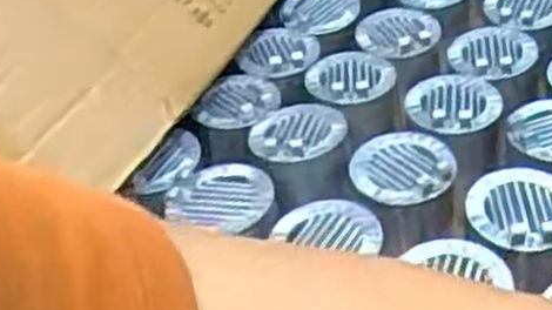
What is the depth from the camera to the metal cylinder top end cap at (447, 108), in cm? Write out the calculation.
Opposite edges: (403, 104), (503, 104)
Actual span parallel to the image plane ≈ 9.1 cm
Span in the image = 503 − 403 = 100 px
Focal length ≈ 900 px
Depth = focal length × actual span ÷ span in the image = 900 × 9.1 ÷ 100 = 81.9 cm
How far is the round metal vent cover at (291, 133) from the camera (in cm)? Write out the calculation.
Opposite edges: (248, 144), (346, 122)
Actual span parallel to the image plane ≈ 9.0 cm
Span in the image = √((346 − 248)² + (144 − 122)²) = 100 px
Depth = focal length × actual span ÷ span in the image = 900 × 9.0 ÷ 100 = 81.0 cm
